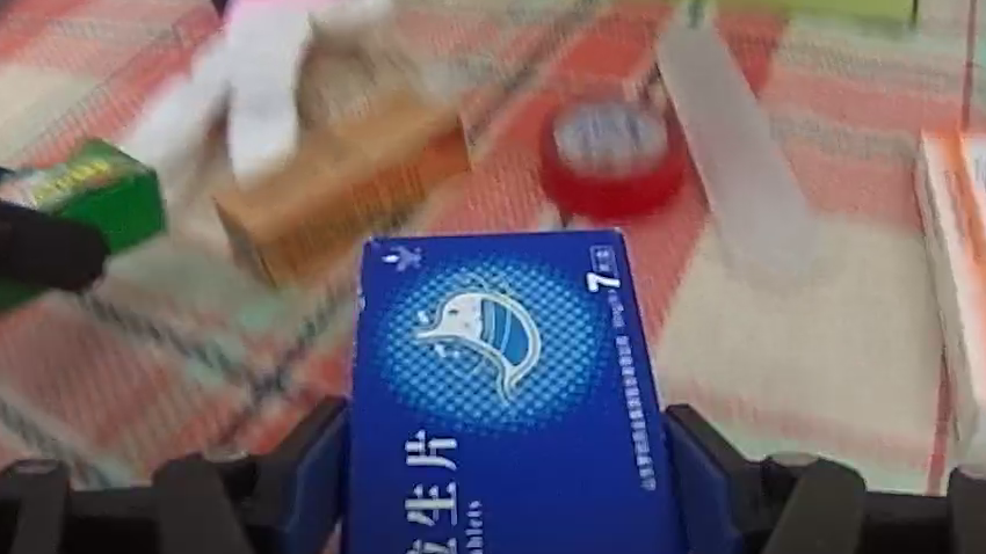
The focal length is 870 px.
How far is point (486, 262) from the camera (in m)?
0.157
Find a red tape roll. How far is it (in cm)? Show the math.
Position in the image: (614, 161)
Edges: (541, 160), (687, 160)
Size in the image = 687 − 541 = 146 px
Physical size ≈ 4.6 cm
Distance = focal length × physical size / size in the image = 870 × 4.6 / 146 = 27.4 cm
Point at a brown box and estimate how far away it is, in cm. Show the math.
Position in the image: (356, 172)
Edges: (234, 247), (456, 113)
Size in the image = √((456 − 234)² + (247 − 113)²) = 259 px
Physical size ≈ 8.4 cm
Distance = focal length × physical size / size in the image = 870 × 8.4 / 259 = 28.2 cm
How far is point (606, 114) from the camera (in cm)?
28.4
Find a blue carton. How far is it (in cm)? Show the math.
Position in the image: (510, 490)
Edges: (350, 437), (665, 451)
Size in the image = √((665 − 350)² + (451 − 437)²) = 315 px
Physical size ≈ 4.8 cm
Distance = focal length × physical size / size in the image = 870 × 4.8 / 315 = 13.3 cm
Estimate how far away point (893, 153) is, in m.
0.278
